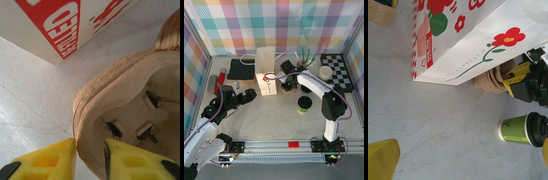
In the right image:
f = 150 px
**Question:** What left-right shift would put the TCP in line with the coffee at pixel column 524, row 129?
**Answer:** 13.6cm to the right

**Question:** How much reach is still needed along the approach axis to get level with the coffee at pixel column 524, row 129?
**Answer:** Roughly 21.6cm

